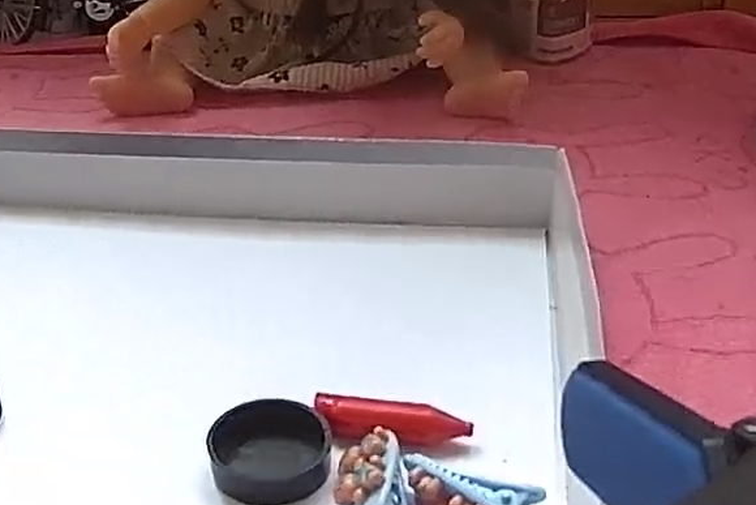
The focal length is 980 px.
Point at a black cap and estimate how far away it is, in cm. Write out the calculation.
Pixel: (265, 448)
Opposite edges: (209, 453), (329, 453)
Apparent size = 329 − 209 = 120 px
Actual size ≈ 3.3 cm
Distance = focal length × actual size / apparent size = 980 × 3.3 / 120 = 26.9 cm
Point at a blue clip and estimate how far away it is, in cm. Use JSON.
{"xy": [505, 501], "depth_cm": 22.4}
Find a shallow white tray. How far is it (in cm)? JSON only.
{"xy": [134, 289], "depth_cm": 34.4}
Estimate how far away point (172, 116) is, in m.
0.489
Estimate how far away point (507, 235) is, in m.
0.356
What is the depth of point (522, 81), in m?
0.439
